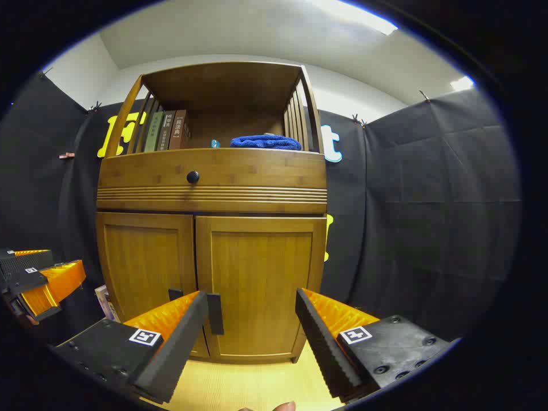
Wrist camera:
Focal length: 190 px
Between the blue cloth at column 264, row 142 and the wooden shoe cabinet at column 211, row 182, the lens is nearest to the wooden shoe cabinet.
Of the two, pixel column 392, row 220 and pixel column 286, row 121, the one nearest the camera is pixel column 286, row 121.
Relative to the camera, pixel column 371, row 127 sits at a depth of 121 centimetres.
Measured from the camera, pixel column 170, row 184 is 33 centimetres away.
Pixel column 273, row 123 is at a depth of 84 centimetres.
Pixel column 272, row 276 and the blue cloth at column 264, row 142 are 39 centimetres apart.
